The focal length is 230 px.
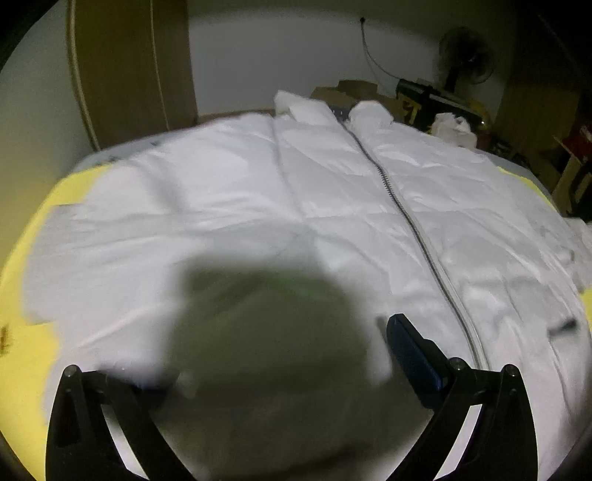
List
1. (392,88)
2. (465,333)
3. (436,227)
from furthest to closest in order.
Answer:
(392,88)
(436,227)
(465,333)

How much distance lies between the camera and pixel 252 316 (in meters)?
0.157

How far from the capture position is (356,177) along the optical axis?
28.2cm

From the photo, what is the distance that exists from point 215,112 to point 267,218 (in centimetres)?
185.0

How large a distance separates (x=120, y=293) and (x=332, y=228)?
206mm

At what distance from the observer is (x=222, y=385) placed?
0.408 feet

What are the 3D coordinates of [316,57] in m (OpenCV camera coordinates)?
(0.173, -1.446, 1.249)

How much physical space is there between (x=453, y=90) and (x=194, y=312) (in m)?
2.197

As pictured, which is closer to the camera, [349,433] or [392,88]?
[349,433]

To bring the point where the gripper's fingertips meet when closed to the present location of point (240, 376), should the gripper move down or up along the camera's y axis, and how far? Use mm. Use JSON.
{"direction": "down", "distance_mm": 47}

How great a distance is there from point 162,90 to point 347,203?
123.4 centimetres

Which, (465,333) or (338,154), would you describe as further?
(338,154)

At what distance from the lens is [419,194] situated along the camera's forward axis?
0.270 m

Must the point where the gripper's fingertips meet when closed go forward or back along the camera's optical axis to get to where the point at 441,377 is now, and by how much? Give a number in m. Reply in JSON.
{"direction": "back", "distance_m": 0.069}

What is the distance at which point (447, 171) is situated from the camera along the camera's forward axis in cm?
31.4

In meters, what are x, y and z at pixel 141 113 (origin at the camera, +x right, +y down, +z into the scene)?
(-0.660, -0.594, 0.688)

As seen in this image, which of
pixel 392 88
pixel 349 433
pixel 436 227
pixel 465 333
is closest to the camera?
pixel 349 433

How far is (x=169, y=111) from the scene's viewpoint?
0.972m

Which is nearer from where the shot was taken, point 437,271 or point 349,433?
point 349,433

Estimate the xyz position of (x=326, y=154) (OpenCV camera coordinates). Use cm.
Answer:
(4.7, -13.8, 30.5)

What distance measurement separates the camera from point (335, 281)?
0.182 meters

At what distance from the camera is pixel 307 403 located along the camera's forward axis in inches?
4.80

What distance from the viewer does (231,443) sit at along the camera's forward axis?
100 millimetres

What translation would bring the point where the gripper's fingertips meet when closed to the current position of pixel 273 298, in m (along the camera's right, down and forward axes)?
(-0.015, 0.001, 0.038)

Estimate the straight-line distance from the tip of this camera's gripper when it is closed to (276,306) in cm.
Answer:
3.7

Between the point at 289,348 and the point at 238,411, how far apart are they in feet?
0.185

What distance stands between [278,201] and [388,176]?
6.55 inches
